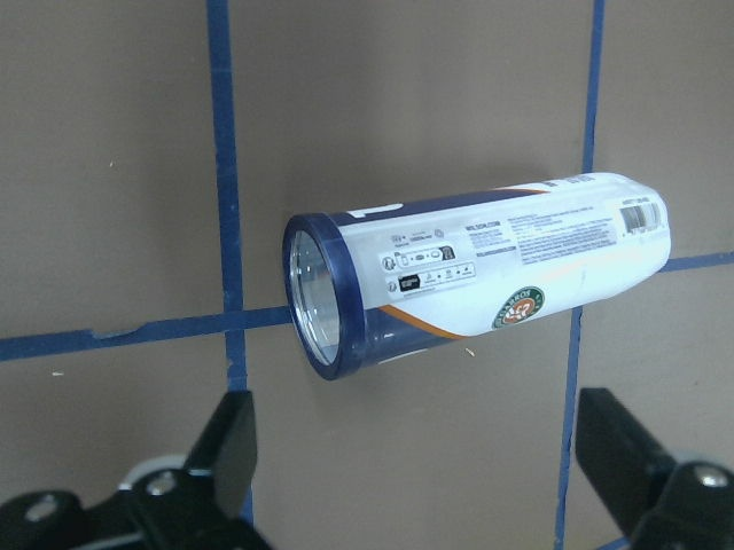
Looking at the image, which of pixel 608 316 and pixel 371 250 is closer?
pixel 371 250

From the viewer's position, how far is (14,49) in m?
0.216

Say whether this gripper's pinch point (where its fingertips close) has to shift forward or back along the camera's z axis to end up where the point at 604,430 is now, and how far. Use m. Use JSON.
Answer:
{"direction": "back", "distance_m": 0.033}

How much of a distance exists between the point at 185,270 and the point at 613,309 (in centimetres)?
30.4

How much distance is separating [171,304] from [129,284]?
2.1 centimetres

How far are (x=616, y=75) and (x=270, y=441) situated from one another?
1.054 ft

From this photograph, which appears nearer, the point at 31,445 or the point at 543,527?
the point at 31,445

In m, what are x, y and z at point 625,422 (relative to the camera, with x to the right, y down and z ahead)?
(0.057, 0.034, 0.123)

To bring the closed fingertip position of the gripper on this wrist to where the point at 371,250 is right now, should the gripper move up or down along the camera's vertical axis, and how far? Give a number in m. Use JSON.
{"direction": "up", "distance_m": 0.048}

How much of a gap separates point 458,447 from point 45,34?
31.8cm

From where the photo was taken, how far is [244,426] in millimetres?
135

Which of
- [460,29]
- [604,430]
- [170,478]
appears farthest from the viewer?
[460,29]

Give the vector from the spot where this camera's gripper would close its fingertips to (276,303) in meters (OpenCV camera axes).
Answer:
(-0.064, -0.023, 0.124)

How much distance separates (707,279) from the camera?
44.3 centimetres

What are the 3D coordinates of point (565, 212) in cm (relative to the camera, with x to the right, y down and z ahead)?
(9.7, -3.1, 27.4)

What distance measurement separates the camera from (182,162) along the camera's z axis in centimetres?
25.1

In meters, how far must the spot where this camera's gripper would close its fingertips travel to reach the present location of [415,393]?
0.179

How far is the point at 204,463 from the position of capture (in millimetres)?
110

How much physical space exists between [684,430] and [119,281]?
0.467m

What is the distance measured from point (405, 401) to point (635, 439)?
0.223m

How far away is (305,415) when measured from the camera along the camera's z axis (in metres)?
0.302

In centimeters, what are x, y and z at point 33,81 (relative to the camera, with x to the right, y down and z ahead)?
(-14.2, -7.9, 22.0)

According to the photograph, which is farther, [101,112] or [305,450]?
[305,450]

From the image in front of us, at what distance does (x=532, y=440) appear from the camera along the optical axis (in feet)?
1.267

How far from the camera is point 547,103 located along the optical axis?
33.8 cm

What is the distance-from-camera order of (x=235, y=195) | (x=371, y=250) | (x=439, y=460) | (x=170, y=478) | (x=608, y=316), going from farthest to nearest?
1. (x=608, y=316)
2. (x=439, y=460)
3. (x=235, y=195)
4. (x=371, y=250)
5. (x=170, y=478)

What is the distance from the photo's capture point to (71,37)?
0.223m
